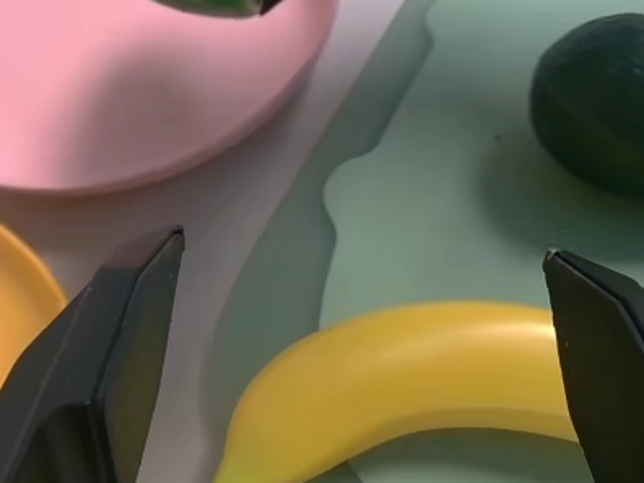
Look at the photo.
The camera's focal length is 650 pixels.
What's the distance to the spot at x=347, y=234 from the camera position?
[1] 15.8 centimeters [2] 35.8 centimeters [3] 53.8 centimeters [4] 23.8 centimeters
4
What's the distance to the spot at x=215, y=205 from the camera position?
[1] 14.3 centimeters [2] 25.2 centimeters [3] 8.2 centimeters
2
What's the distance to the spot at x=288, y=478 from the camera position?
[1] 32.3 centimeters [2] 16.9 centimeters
2
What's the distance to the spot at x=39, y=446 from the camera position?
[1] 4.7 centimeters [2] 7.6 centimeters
2
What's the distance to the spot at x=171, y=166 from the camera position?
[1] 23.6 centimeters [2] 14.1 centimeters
1
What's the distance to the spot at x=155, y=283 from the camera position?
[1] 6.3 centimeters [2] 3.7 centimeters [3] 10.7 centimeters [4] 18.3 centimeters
3
